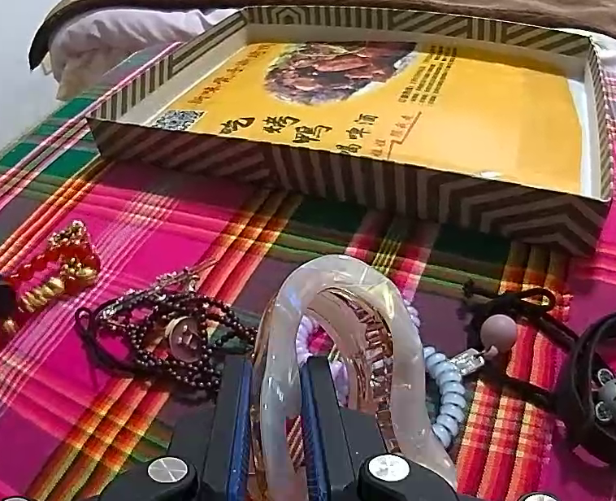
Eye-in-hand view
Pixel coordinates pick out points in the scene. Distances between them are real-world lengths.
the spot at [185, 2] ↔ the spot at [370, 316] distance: 28.4 inches.
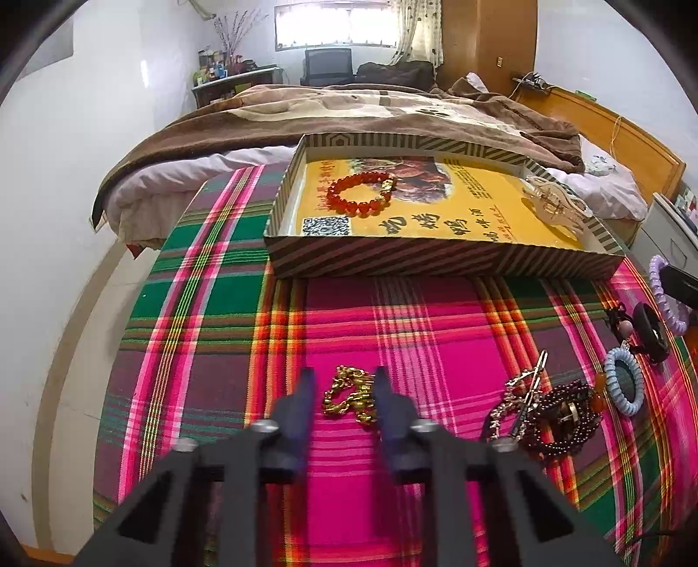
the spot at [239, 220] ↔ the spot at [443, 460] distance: 9.2 inches.
